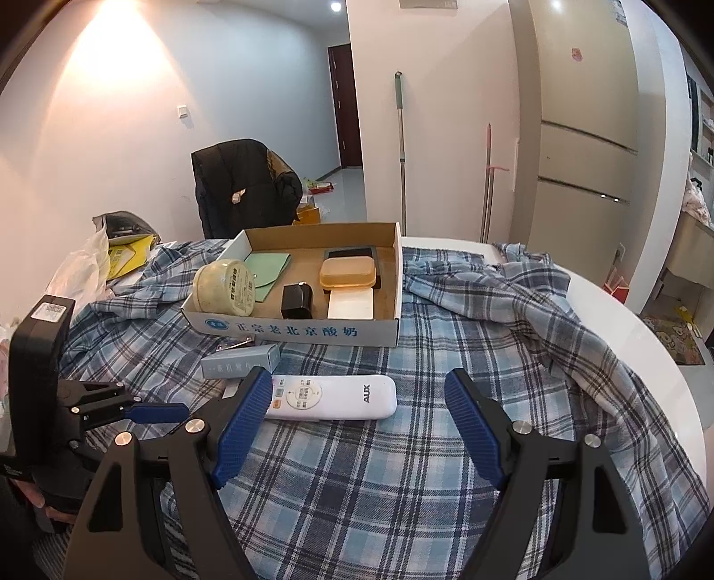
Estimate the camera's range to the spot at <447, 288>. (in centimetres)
30.6cm

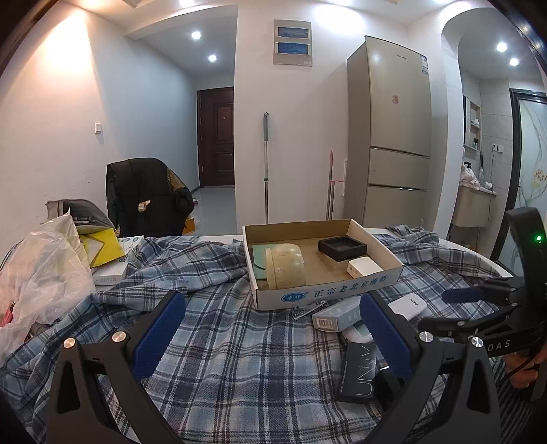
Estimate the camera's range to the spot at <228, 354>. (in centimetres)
19.1cm

